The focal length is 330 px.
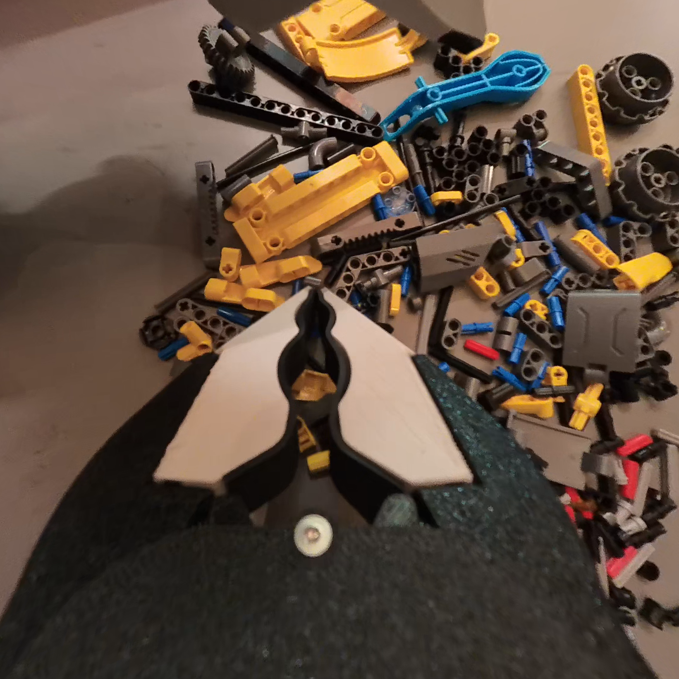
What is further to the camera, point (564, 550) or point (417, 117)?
point (417, 117)

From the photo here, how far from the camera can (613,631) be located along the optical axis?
5.0cm

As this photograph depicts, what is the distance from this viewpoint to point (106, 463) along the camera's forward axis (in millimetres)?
65

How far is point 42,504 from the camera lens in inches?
5.45

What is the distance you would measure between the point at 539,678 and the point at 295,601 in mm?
30

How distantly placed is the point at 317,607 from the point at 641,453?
0.178 m

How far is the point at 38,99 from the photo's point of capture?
160mm

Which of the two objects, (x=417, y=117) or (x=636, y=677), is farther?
(x=417, y=117)

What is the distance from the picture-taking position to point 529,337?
166 mm

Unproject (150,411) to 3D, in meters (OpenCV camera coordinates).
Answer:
(-0.044, 0.017, 0.076)

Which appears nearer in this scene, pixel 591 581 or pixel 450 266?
pixel 591 581

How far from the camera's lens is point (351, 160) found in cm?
16.3

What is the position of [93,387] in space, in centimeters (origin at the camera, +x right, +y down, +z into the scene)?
(-11.3, 2.1, 14.6)

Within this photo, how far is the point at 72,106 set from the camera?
0.161m

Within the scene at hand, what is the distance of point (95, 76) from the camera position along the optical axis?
0.165m

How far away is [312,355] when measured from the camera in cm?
15.4

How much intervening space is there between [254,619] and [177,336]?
0.129 metres

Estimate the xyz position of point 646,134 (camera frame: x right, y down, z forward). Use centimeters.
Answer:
(16.8, -11.4, 18.8)

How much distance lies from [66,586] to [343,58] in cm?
23.0

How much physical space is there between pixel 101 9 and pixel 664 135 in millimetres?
321

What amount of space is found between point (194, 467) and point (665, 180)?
240mm
